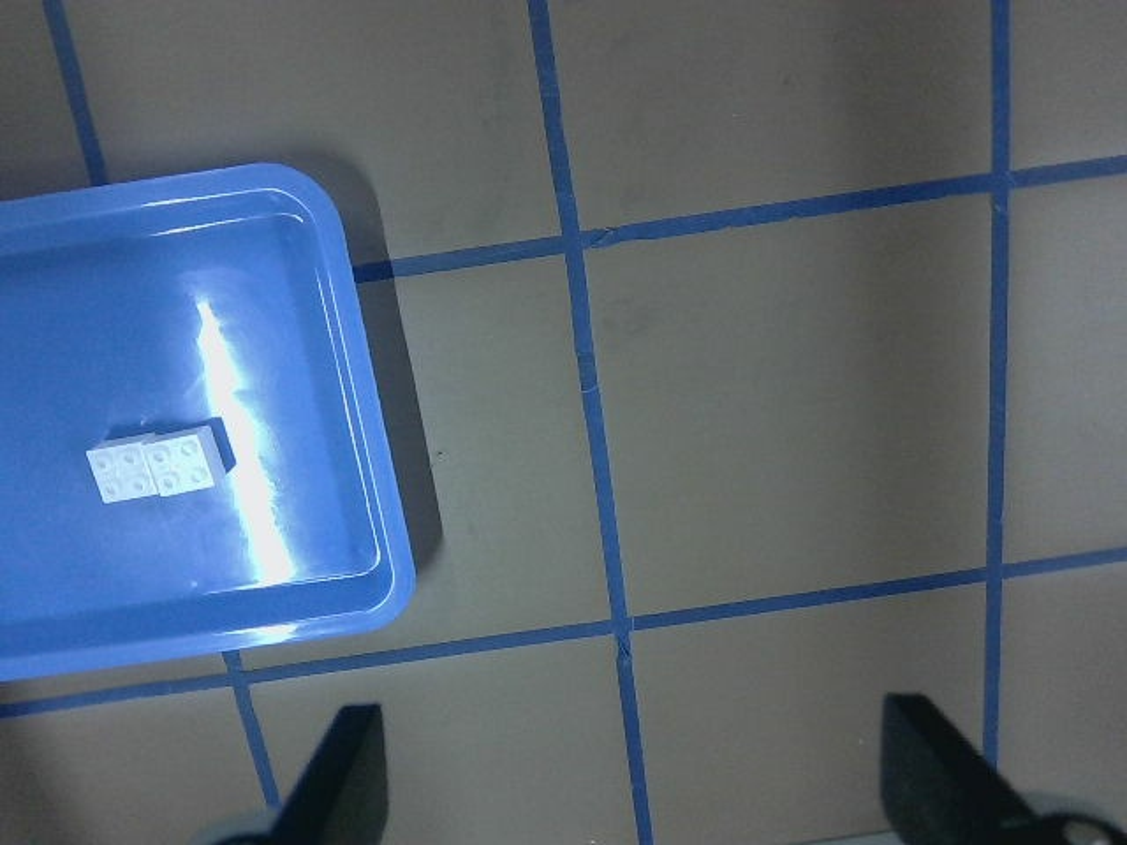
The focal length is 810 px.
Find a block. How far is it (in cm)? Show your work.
Location: (185, 462)
Opposite edges: (177, 431), (190, 489)
Size in the image = sqrt((190 - 177)^2 + (489 - 431)^2) = 59 px
True size ≈ 3.4 cm
Distance from the camera = focal length * true size / size in the image = 810 * 3.4 / 59 = 46.7 cm
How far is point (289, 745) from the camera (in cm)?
53.2
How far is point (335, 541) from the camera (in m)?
0.491
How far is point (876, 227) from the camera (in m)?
0.453
